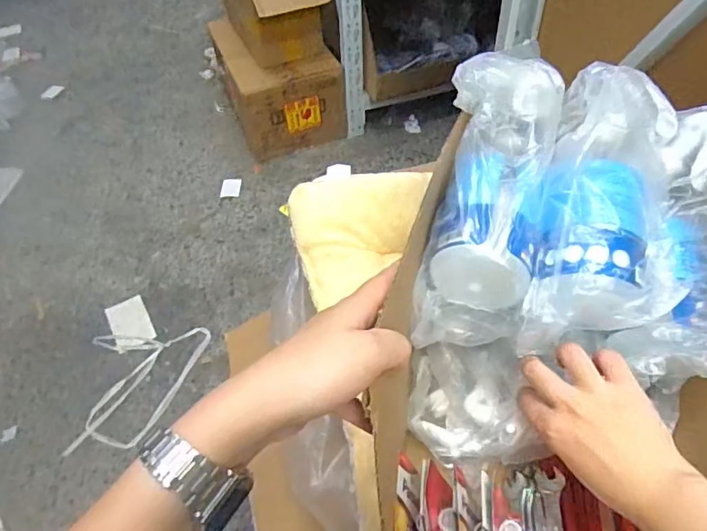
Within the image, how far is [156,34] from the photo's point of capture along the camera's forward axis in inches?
80.08

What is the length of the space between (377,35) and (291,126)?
0.346 meters

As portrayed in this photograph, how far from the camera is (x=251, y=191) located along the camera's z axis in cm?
138.3

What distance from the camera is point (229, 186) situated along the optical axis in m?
1.401

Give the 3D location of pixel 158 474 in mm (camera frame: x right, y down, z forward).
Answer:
(-83, 88, 226)

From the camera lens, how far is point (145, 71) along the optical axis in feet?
5.950

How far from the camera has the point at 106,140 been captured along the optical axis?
1.574 meters

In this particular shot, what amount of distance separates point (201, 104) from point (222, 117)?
0.102 m

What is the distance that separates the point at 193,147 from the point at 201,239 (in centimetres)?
38.0

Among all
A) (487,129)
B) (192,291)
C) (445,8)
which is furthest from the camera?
(445,8)

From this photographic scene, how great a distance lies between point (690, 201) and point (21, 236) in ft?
4.716

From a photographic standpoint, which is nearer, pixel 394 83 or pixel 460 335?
pixel 460 335

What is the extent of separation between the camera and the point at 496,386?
0.461 m

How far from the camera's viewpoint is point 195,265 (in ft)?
3.998

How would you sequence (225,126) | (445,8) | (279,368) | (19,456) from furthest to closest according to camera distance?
(225,126), (445,8), (19,456), (279,368)

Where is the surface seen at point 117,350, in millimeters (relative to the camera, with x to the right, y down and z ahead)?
(-475, 170, 1074)

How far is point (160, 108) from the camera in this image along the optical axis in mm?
1620

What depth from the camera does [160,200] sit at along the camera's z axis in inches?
54.43

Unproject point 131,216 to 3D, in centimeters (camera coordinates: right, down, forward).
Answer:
(-56.0, -12.4, 134.3)

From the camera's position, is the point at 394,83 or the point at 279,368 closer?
the point at 279,368

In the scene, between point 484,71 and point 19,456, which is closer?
point 484,71

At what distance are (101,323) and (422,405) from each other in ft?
2.893

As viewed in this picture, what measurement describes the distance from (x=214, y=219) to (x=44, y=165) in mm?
605
